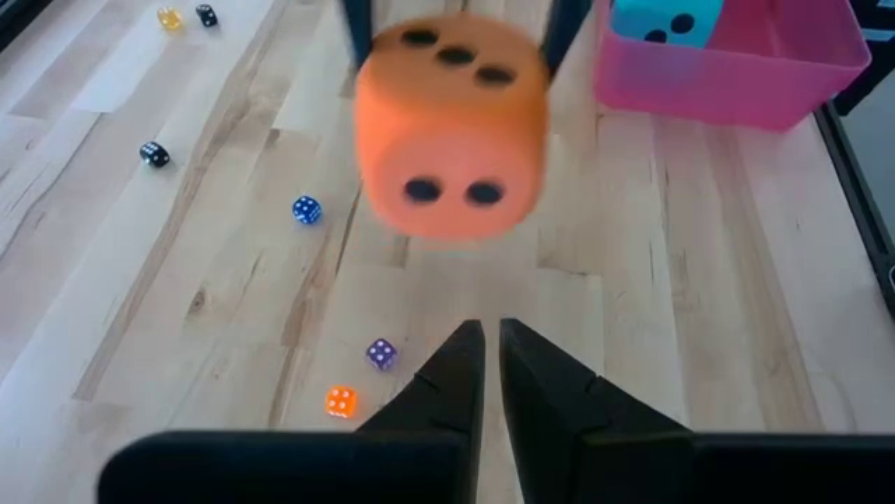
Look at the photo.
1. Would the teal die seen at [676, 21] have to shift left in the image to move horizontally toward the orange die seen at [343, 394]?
yes
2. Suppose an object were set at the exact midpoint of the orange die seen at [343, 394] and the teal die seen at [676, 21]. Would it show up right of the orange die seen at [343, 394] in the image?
yes
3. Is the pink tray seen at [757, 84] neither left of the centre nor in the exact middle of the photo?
yes
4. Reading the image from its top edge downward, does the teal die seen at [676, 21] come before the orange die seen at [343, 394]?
yes
